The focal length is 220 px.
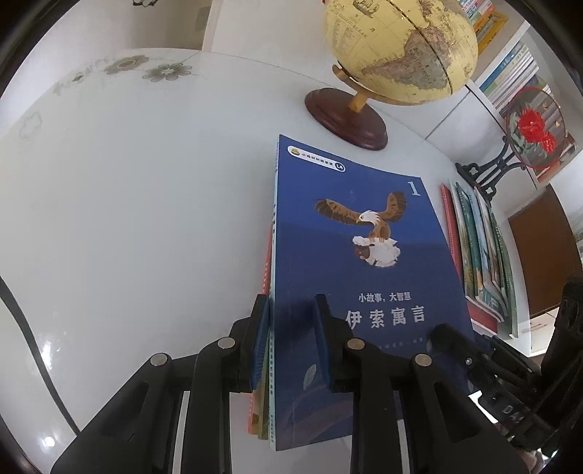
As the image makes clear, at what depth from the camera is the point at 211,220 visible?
0.157 meters

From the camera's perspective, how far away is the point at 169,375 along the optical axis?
0.195 ft

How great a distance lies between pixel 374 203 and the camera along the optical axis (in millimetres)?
181

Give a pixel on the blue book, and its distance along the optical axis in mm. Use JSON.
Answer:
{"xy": [349, 263], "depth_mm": 149}

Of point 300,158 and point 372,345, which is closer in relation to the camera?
point 372,345

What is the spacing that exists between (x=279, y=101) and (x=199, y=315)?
27.0cm

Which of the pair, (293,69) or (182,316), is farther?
(293,69)

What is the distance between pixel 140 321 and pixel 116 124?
0.206 m

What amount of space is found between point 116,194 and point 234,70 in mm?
271

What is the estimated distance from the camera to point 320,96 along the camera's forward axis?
263 millimetres

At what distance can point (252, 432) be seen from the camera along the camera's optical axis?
3.75 inches

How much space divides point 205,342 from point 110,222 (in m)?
0.112

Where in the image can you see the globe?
(400, 47)

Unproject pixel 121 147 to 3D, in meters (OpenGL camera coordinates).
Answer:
(-0.159, 0.091, -0.153)

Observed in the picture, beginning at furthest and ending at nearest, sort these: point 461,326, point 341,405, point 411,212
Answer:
point 411,212, point 461,326, point 341,405

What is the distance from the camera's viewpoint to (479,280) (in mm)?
225

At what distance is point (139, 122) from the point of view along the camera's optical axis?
0.562 feet

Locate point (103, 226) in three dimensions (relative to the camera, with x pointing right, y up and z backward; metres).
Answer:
(-0.138, 0.012, -0.124)

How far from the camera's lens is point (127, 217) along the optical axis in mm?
134

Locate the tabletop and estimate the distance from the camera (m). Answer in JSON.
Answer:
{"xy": [145, 204], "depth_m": 0.143}
